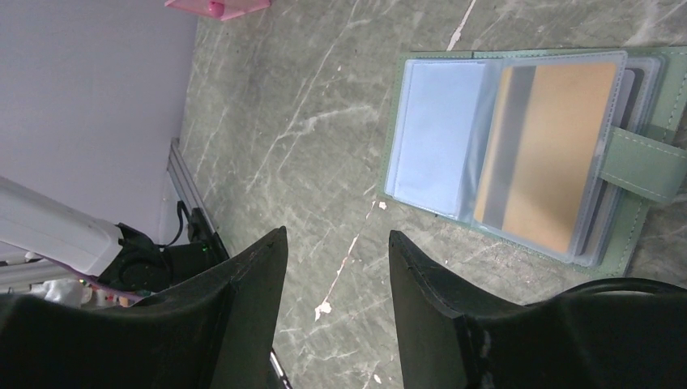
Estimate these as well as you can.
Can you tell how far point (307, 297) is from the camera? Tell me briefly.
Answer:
The depth is 36.0 cm.
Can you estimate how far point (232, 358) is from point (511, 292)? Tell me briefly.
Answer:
Roughly 16.9 cm.
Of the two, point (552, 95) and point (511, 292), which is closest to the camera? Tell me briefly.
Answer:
Point (552, 95) is closer.
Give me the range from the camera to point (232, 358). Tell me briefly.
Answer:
Close to 8.1 cm.
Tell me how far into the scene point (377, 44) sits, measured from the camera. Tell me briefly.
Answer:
The depth is 27.3 cm.
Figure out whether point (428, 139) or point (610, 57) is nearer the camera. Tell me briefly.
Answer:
Point (610, 57) is closest.
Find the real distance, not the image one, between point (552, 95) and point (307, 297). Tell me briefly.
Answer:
Roughly 28.4 cm in a straight line.
